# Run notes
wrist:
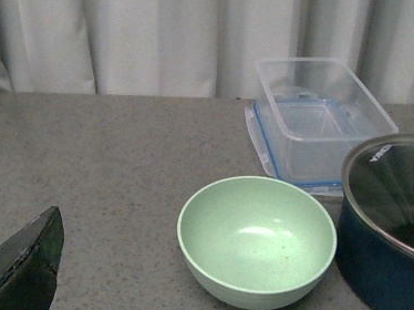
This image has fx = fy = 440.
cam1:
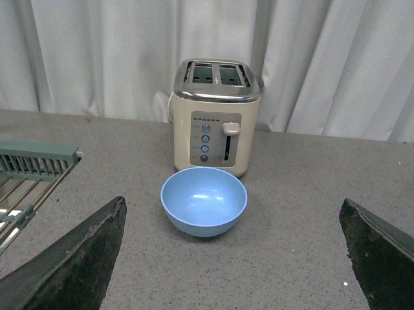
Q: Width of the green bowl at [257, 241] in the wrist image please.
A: 13.8 cm
